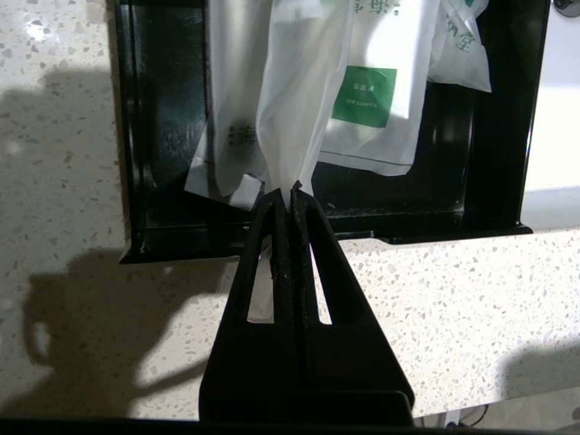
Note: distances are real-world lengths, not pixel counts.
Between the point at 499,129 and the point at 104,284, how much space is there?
0.239 metres

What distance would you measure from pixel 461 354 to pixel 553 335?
0.262ft

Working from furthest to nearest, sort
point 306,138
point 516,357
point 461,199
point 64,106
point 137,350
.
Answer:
1. point 516,357
2. point 461,199
3. point 137,350
4. point 64,106
5. point 306,138

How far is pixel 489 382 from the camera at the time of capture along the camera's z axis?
30.1cm

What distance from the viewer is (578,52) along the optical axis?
0.476 meters

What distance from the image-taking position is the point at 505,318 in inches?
11.78

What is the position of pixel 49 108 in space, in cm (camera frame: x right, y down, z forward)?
(-12.2, -5.5, 18.9)

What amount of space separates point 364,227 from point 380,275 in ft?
0.195

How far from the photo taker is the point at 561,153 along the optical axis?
0.474 metres

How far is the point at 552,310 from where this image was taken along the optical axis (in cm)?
31.1

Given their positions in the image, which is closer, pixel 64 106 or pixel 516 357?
pixel 64 106

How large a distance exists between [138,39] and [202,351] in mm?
179

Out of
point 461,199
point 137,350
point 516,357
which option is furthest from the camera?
point 516,357

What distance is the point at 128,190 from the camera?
0.197 metres

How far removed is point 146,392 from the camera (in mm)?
230

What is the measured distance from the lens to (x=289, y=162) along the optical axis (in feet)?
0.467

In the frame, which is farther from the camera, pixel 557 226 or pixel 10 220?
pixel 557 226

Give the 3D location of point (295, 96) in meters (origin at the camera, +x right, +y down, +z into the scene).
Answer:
(0.001, -0.045, 0.147)

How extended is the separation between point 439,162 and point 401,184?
28mm

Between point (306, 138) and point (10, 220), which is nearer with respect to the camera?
point (306, 138)

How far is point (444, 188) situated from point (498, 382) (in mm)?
161

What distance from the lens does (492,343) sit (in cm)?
29.8

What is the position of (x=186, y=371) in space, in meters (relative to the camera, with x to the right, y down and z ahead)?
(-0.064, 0.095, 0.236)
